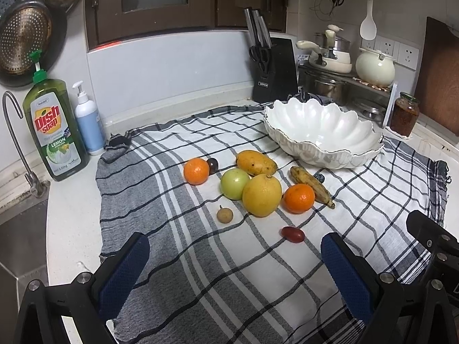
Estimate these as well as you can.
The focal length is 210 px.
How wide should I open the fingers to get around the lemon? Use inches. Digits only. 2.1
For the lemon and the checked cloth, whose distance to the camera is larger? lemon
